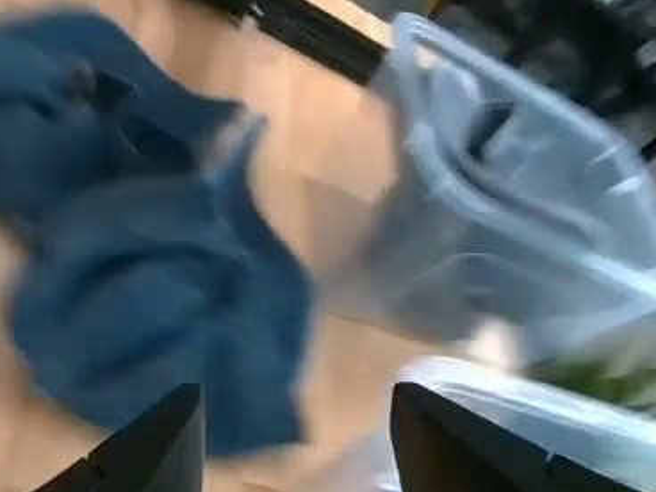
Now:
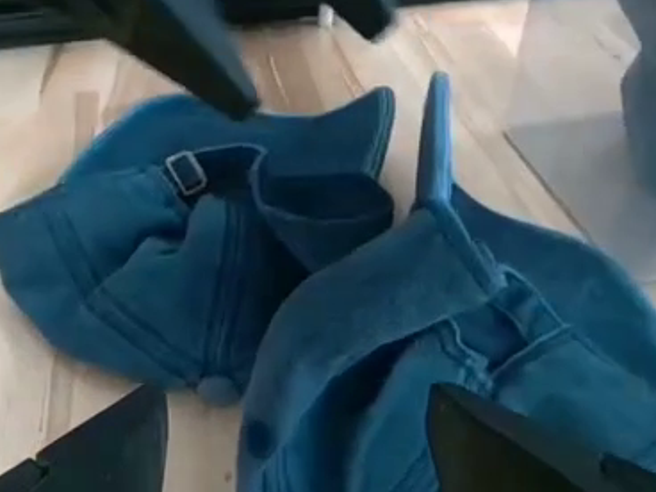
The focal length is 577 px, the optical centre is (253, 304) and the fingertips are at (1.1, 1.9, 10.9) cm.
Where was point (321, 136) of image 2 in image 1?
[187, 109]
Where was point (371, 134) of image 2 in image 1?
[213, 122]
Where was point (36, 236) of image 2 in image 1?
out of view
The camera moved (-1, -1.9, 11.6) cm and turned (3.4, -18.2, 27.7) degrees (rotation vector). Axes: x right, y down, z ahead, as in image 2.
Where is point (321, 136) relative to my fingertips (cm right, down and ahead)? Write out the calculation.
Same point in image 1: (187, 109)
Lens distortion: small
Corrected for the turn = (187, 109) rotated by (-3.4, 18.2, -27.7) degrees = (291, 155)
Parallax in x = 291 - 321 = -30 px
Pixels from centre = 291 - 253 = 38 px
Depth = (focal length · move right - pixels from centre · move ahead) / parallax = (577 · (-1) - 38 · 11.6) / (-30) = (-577 - 440.8) / (-30) = -1017.8 / (-30) = 33.9 cm
Right of the camera = (x - centre x) · depth / focal length = (321 - 253) · 33.9 / 577 = 4.0 cm
Down from the camera = (y - centre y) · depth / focal length = (136 - 304) · 33.9 / 577 = -9.9 cm
Offset = (right, down, depth) - fingertips = (4.0, -9.9, 33.9) - (1.1, 1.9, 10.9) = (2.9, -11.8, 23.0) cm
Would closing now pinch that exact spot? no
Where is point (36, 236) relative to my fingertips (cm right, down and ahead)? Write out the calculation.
Same point in image 1: out of view, so can't triangulate
Depth ≈ 27.4 cm
Right of the camera = (x - centre x) · depth / focal length = (36 - 253) · 27.4 / 577 = -10.3 cm
Down from the camera = (y - centre y) · depth / focal length = (236 - 304) · 27.4 / 577 = -3.2 cm
Offset = (right, down, depth) - fingertips = (-10.3, -3.2, 27.4) - (1.1, 1.9, 10.9) = (-11.4, -5.1, 16.5) cm
Would closing now pinch that exact spot? no
